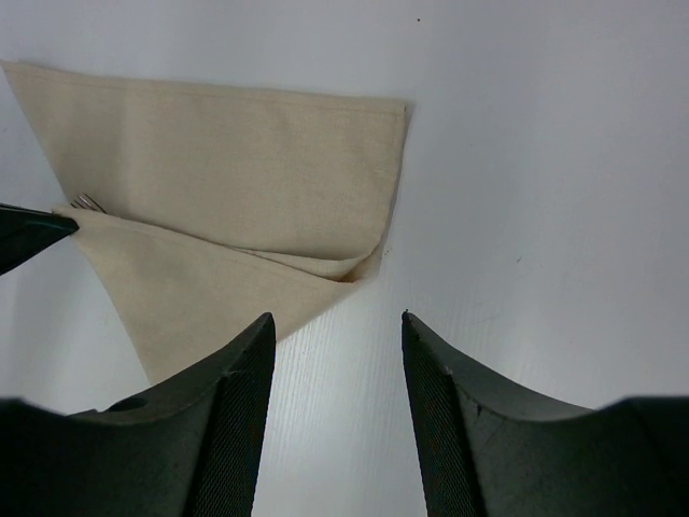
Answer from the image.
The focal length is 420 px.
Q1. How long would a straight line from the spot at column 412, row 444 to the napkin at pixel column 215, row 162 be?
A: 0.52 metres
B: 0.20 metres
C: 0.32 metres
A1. C: 0.32 metres

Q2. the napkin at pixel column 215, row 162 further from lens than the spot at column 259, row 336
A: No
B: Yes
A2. B: Yes

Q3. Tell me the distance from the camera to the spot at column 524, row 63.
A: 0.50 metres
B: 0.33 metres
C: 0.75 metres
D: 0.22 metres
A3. B: 0.33 metres

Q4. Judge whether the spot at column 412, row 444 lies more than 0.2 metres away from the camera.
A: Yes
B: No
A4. A: Yes

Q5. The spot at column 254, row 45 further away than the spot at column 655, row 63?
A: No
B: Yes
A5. B: Yes

